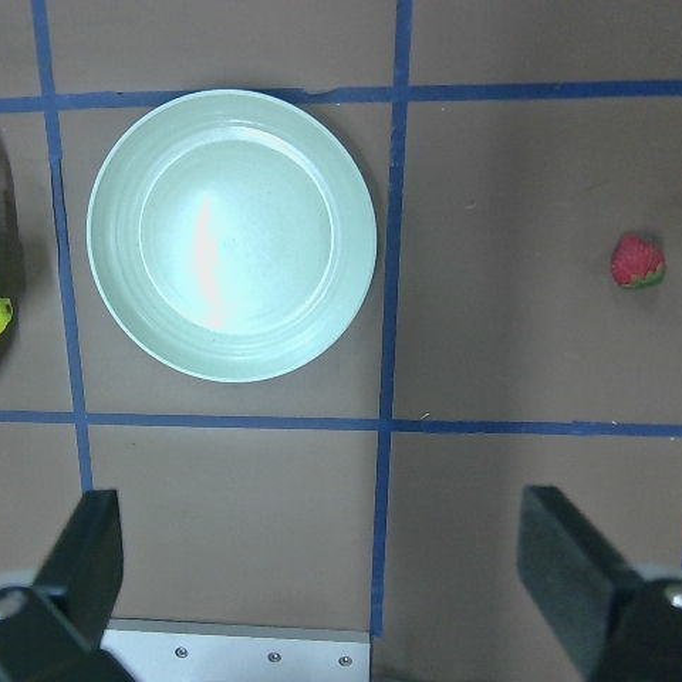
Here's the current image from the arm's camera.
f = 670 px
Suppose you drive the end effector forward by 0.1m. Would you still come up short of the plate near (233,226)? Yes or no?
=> Yes
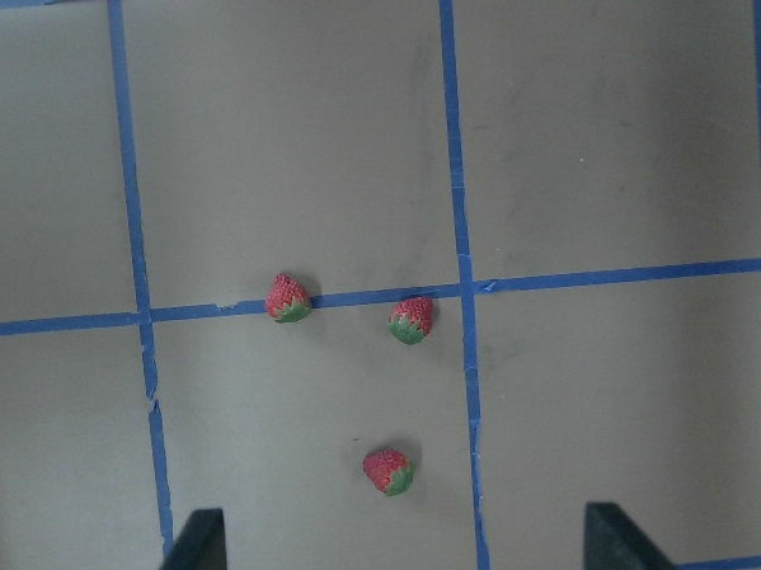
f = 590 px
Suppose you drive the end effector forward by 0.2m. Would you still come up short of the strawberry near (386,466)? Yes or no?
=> Yes
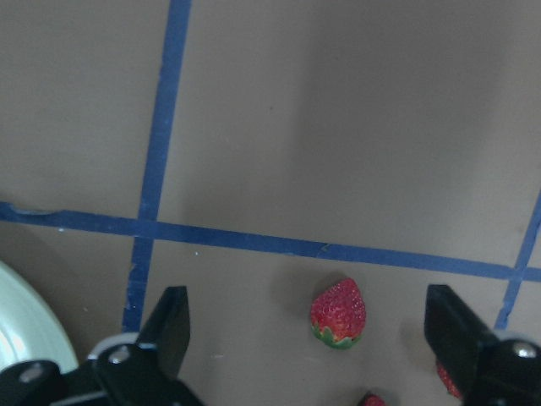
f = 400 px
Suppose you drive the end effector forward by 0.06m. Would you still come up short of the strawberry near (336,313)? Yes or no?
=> No
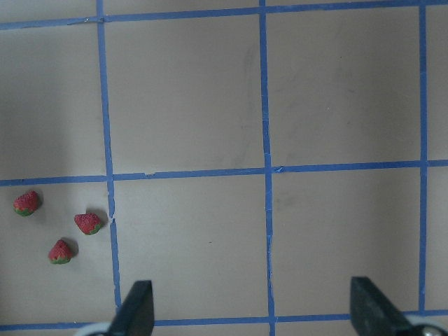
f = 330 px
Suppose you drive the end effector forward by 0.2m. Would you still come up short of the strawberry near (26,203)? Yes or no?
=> Yes
